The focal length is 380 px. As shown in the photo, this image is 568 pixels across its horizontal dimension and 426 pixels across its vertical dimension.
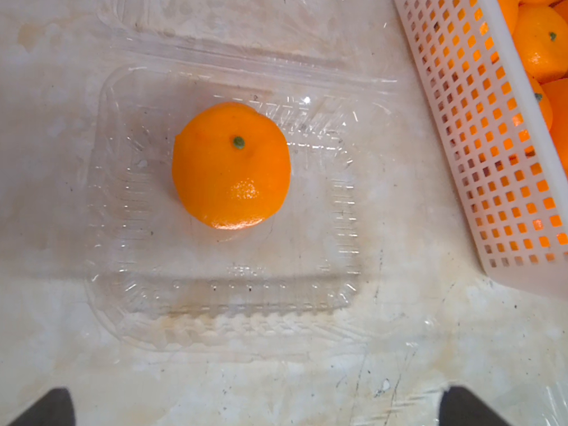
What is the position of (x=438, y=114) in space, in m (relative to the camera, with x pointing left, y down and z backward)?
(-0.130, -0.079, -0.331)

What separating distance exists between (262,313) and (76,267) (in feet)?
0.389

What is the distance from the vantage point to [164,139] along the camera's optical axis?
25.3cm

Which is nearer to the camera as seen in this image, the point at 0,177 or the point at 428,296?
the point at 0,177

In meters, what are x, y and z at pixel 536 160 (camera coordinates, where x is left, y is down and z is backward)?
(-0.152, -0.031, -0.242)

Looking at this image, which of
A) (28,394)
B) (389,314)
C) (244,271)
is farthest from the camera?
(389,314)

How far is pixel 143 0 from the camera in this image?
0.270m

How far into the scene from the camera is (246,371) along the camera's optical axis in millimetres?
241

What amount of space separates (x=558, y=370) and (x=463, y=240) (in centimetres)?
12.3

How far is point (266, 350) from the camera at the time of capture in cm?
24.8

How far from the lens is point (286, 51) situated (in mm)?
306

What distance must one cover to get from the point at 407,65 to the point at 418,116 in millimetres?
47

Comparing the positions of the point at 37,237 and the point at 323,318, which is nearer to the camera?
the point at 37,237

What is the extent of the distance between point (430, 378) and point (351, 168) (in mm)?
154

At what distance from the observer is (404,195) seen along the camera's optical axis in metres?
0.315

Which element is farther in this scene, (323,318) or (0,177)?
(323,318)

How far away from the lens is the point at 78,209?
8.82 inches

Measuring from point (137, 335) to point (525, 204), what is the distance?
256mm

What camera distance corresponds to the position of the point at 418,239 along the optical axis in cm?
31.0

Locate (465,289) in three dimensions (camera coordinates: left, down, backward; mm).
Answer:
(-143, 56, -316)

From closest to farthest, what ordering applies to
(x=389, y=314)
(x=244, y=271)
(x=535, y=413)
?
(x=244, y=271)
(x=389, y=314)
(x=535, y=413)

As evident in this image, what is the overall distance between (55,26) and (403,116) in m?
0.277

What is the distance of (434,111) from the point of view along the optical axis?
1.099ft
